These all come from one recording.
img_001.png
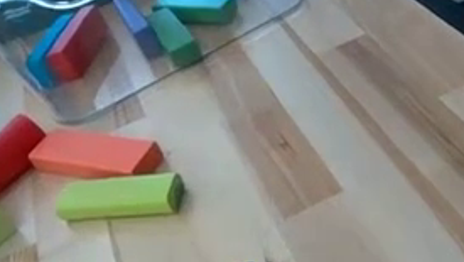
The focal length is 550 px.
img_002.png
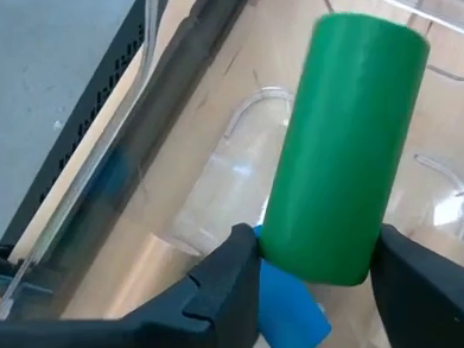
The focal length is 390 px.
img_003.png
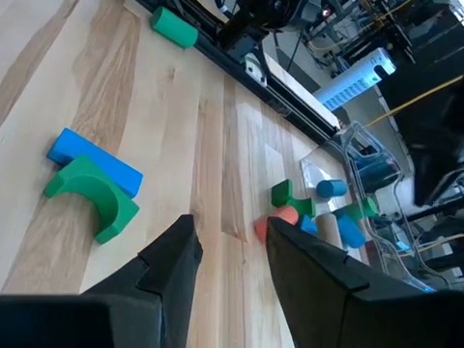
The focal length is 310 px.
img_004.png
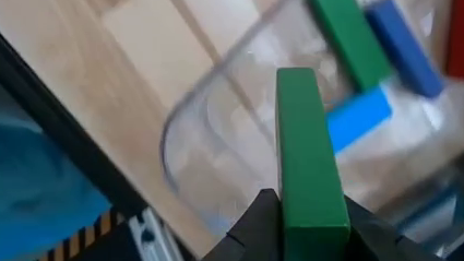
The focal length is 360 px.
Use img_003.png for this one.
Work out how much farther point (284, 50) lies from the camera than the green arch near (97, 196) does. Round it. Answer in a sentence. Relative to the camera, point (284, 50) is deeper than the green arch near (97, 196) by 348 cm.
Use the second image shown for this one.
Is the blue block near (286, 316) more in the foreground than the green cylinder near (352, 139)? no
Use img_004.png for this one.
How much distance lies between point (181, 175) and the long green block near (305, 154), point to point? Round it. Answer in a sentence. The long green block near (305, 154) lies at a distance from point (181, 175) of about 17 cm.
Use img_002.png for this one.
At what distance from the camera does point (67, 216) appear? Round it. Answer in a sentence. The camera is separated from point (67, 216) by 22 cm.
